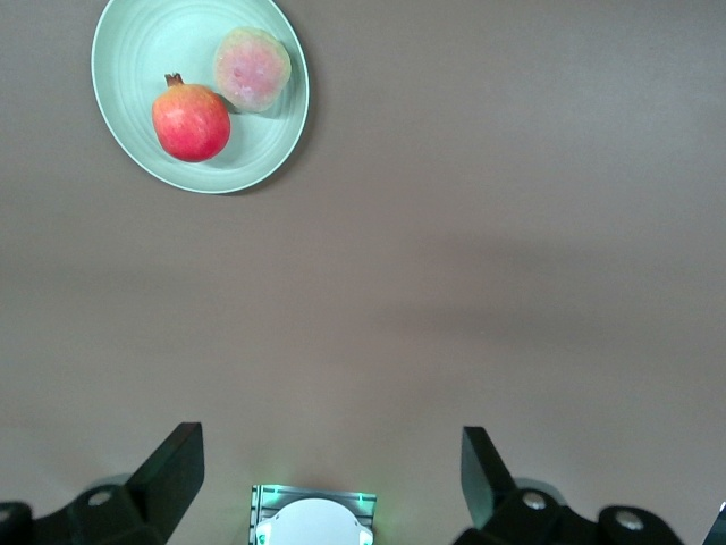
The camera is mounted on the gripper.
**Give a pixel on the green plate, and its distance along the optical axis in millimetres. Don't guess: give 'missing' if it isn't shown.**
[135, 57], 466 mm

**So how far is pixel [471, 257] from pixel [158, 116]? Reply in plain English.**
I'd say 376 mm.

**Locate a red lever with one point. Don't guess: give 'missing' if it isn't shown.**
missing

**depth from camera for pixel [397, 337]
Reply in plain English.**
Looks like 587 mm.

